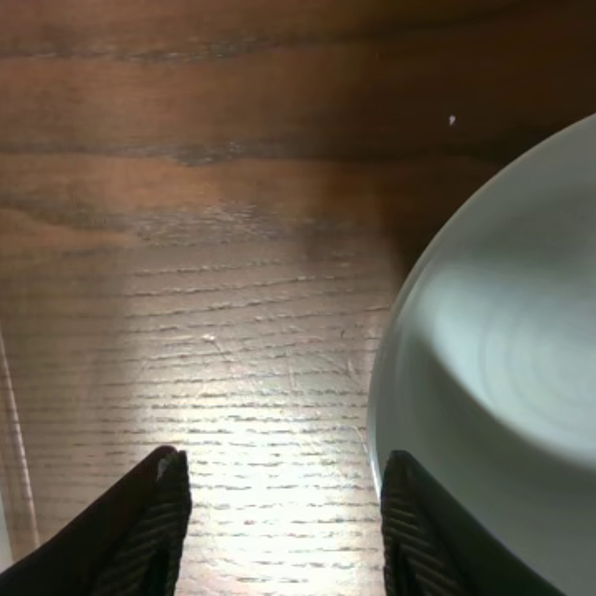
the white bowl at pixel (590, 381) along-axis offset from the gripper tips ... 1.9 inches.
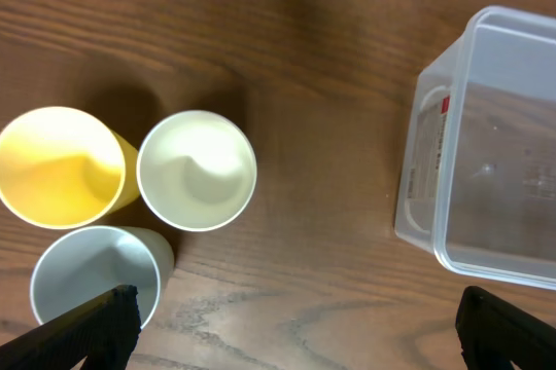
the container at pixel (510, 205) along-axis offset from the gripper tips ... 8.6 inches.
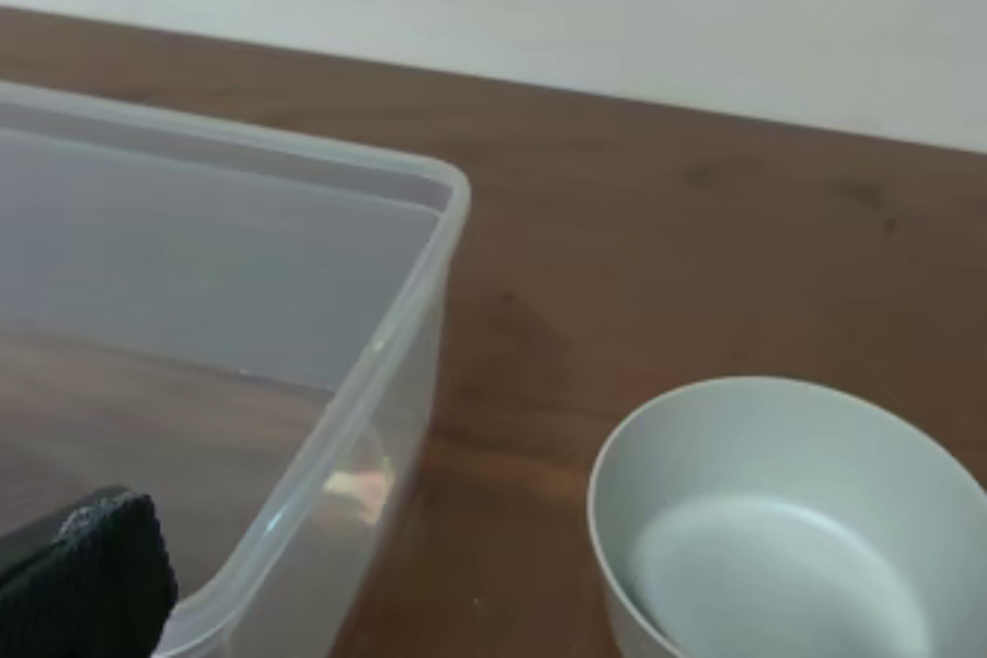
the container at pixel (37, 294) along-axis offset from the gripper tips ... 9.5 inches.
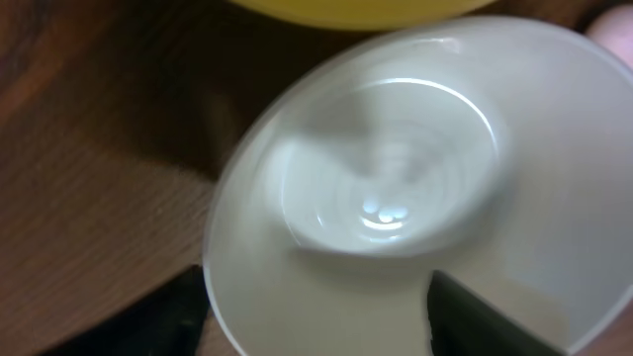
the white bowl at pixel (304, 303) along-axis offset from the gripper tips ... 0.7 inches.
